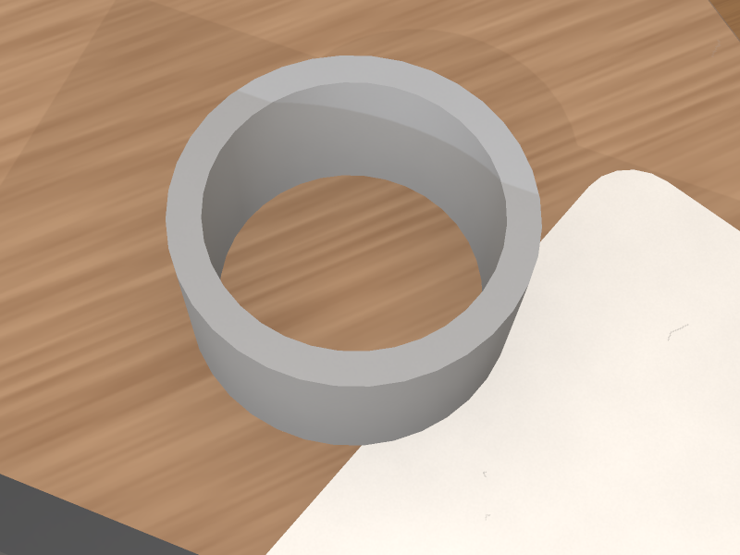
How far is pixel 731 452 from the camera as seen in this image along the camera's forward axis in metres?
0.294

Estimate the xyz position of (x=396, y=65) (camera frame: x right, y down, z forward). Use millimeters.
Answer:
(7, -57, 286)

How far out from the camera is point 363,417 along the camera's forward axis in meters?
0.269

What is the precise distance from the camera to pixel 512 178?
0.273m

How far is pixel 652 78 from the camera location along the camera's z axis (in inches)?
13.64

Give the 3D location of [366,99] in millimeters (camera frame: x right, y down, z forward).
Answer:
(-1, -48, 290)

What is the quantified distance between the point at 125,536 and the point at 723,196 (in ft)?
0.854

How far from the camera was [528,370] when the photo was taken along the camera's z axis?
30.2cm

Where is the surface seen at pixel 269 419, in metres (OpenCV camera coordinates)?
(-0.027, 0.038, 0.288)

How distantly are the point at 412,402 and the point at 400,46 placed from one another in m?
0.134

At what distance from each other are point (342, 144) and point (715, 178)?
0.116 meters

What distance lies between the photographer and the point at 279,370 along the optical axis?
0.815ft

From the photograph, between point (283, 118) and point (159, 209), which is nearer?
point (283, 118)

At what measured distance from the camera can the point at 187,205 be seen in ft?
0.873

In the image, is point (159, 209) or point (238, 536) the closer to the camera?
point (238, 536)

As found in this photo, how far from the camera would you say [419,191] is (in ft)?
1.062

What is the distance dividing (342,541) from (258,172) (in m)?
0.104

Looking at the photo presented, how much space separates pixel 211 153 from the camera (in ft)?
0.895

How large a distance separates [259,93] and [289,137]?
0.070 ft

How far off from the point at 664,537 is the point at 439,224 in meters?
0.109
